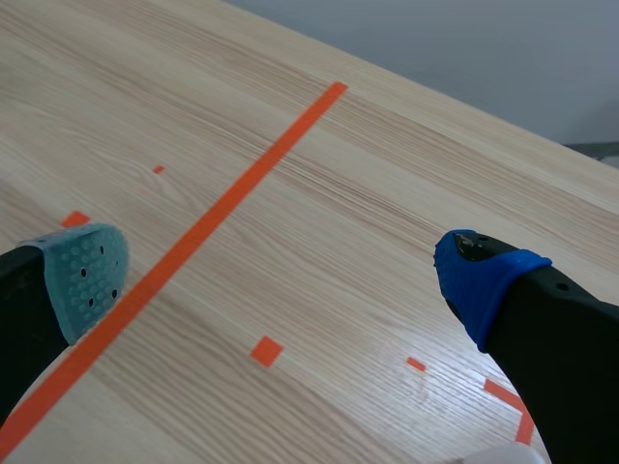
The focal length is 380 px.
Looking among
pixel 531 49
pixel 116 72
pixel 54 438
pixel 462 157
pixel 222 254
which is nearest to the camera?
pixel 54 438

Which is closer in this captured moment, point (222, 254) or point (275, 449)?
point (275, 449)

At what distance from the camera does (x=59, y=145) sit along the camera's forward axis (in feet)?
1.28

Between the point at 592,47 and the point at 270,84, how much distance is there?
105.4cm

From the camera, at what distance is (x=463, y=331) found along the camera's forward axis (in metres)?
0.32

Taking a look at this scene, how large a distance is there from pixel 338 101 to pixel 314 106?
0.03 metres

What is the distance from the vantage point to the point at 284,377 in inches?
11.40

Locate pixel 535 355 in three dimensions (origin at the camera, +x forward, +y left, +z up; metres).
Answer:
(0.077, -0.045, -0.026)

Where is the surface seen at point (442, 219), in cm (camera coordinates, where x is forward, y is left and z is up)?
(37.9, -12.7, 1.1)

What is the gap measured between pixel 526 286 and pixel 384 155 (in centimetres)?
35.5

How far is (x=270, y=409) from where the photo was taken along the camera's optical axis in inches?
10.91

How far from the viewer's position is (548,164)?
43.1cm

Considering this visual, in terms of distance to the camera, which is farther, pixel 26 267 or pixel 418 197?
pixel 418 197

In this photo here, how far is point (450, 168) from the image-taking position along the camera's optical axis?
1.367ft

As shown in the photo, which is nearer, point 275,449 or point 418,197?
point 275,449

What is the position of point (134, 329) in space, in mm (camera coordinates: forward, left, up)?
(299, 143, -79)

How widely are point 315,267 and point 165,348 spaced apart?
13.9 centimetres

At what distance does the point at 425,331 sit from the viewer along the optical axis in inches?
12.51

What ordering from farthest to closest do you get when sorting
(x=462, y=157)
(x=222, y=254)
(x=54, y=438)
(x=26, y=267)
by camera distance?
(x=462, y=157)
(x=222, y=254)
(x=54, y=438)
(x=26, y=267)

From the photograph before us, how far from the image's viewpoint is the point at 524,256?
8.3 centimetres

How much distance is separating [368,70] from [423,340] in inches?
14.05

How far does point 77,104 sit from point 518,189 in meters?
0.50

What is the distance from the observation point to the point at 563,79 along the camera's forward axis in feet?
3.70
